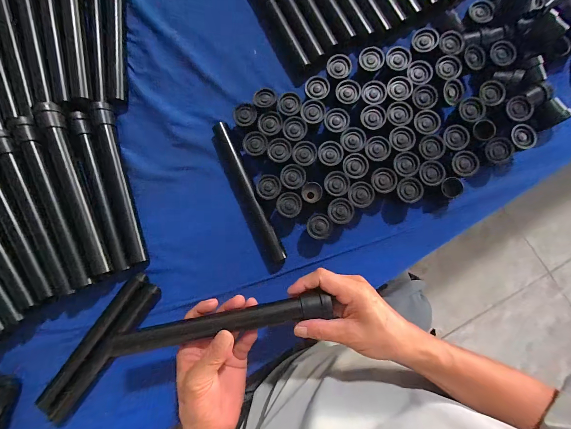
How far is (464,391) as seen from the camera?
276 mm

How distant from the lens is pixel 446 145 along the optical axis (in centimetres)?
34.2

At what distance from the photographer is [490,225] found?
1001mm

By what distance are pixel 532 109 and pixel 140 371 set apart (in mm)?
656

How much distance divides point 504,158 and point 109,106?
574mm

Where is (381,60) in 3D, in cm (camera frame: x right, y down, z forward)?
(13.5, -21.8, 35.7)

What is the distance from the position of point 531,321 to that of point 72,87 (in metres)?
1.55

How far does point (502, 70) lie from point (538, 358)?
1184 millimetres

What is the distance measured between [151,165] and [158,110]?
3.50 inches

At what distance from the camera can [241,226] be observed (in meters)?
0.39

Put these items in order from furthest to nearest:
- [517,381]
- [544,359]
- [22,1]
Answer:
[544,359], [22,1], [517,381]

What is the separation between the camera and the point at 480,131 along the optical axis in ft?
1.12

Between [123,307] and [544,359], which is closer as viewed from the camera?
[123,307]

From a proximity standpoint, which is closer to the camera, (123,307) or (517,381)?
(517,381)

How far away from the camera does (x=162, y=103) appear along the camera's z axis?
1.306 ft

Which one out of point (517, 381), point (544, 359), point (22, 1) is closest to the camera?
point (517, 381)

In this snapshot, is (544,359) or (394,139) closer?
(394,139)

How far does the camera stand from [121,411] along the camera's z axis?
35.9 centimetres

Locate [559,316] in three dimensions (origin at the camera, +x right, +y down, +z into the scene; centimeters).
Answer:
(107.4, 39.9, 98.8)

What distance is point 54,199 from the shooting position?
0.35 meters

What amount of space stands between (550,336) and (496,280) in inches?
11.19

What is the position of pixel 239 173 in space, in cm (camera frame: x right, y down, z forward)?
(-6.8, -6.1, 37.1)

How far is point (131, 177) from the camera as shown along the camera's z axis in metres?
0.38
